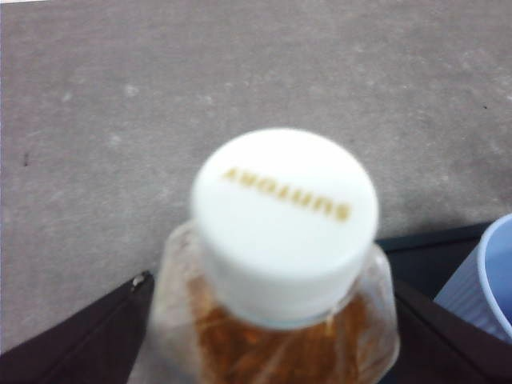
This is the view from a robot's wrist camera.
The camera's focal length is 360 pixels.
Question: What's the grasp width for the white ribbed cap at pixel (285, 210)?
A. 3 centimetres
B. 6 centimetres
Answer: A

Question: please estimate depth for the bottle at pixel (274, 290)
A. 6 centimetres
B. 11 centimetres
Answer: A

